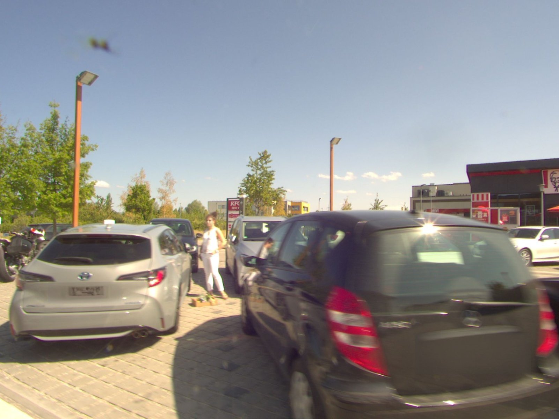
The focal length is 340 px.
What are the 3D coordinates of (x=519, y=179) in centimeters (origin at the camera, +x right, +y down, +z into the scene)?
(2090, -245, 2951)

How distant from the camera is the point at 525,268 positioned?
7.08ft

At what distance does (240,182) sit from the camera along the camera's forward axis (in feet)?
73.1

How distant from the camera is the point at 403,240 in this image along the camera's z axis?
2.03 m

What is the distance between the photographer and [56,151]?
11.7m

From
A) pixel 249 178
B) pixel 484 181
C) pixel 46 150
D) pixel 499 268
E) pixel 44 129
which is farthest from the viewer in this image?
pixel 484 181

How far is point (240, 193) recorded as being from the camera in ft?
74.8

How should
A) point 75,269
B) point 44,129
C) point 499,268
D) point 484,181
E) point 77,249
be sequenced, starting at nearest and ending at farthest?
point 499,268, point 75,269, point 77,249, point 44,129, point 484,181

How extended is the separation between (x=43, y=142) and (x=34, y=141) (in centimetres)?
59

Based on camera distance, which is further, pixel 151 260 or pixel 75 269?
pixel 151 260

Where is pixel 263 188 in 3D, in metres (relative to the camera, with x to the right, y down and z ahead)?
(-0.99, -1.31, 22.18)

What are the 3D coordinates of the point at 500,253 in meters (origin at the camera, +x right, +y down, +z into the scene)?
(1.50, 0.29, 2.29)

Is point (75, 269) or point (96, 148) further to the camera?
point (96, 148)

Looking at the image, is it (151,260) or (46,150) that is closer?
(151,260)

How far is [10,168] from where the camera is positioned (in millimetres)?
10115

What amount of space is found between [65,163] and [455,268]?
12.0 meters

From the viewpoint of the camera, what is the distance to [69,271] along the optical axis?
11.9 ft

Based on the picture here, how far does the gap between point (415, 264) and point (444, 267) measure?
43 centimetres

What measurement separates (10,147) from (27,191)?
4.15ft

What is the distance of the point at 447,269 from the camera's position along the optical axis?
3054 mm

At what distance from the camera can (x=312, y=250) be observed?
264cm

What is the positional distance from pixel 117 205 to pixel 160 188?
7.86 meters

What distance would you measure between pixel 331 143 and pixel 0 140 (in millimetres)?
14142
